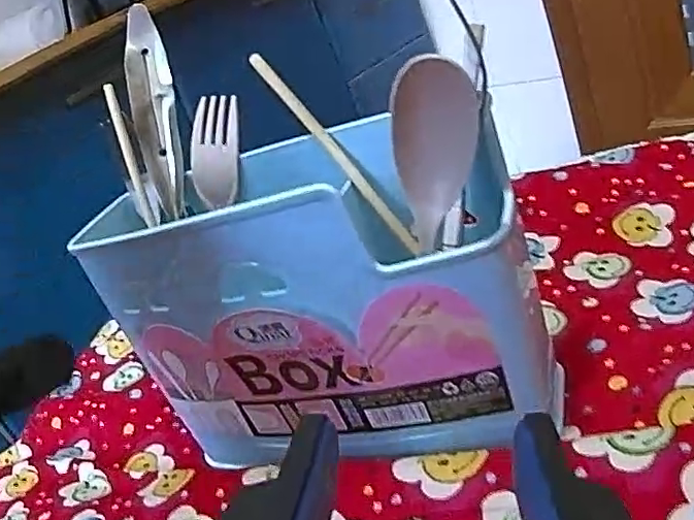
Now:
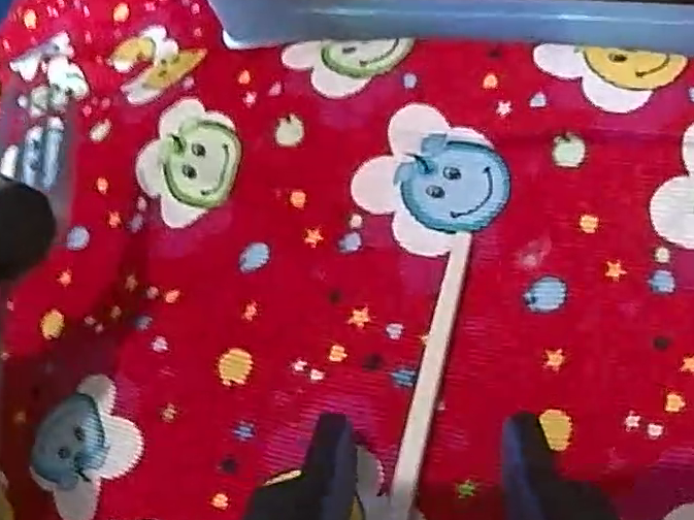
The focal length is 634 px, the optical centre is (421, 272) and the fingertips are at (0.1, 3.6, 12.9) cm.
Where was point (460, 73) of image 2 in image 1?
[350, 486]
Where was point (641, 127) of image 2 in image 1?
[457, 505]
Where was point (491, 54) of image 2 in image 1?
[368, 470]
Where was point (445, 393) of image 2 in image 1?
out of view
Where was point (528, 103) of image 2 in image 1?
[390, 502]
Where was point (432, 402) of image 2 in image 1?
out of view
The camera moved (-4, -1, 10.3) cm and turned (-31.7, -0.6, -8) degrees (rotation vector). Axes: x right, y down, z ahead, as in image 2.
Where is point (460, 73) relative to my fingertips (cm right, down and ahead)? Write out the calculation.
Same point in image 1: (350, 486)
Lens distortion: too large to triangulate
Estimated depth: about 16.2 cm
Right of the camera: about 1.0 cm
Down from the camera: about -5.3 cm
From the fingertips = (right, down, depth) - fingertips = (1.0, -5.3, 16.2) - (0.1, 3.6, 12.9) = (0.9, -8.9, 3.3) cm
Is that point where the fingertips would close? no
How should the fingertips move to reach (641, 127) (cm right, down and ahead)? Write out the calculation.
Same point in image 1: (457, 505)
Lens distortion: too large to triangulate
Estimated depth: about 14.2 cm
Right of the camera: about 5.3 cm
Down from the camera: about -3.5 cm
From the fingertips = (right, down, depth) - fingertips = (5.3, -3.5, 14.2) - (0.1, 3.6, 12.9) = (5.2, -7.1, 1.3) cm
Is that point where the fingertips would close? no
